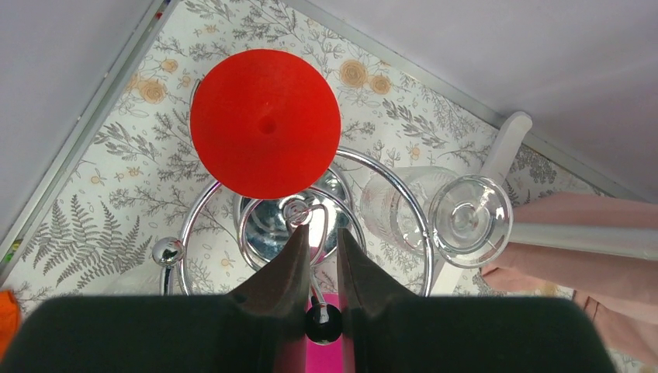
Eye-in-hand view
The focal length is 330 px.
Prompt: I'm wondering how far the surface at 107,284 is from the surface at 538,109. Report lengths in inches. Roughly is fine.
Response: 23

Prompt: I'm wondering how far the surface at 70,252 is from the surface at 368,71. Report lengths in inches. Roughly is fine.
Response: 17

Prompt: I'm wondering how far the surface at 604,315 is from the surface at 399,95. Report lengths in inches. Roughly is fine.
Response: 17

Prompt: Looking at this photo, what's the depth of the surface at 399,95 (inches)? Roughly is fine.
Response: 18

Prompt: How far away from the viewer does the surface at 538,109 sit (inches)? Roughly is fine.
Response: 18

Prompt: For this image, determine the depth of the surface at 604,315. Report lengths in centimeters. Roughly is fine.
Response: 48

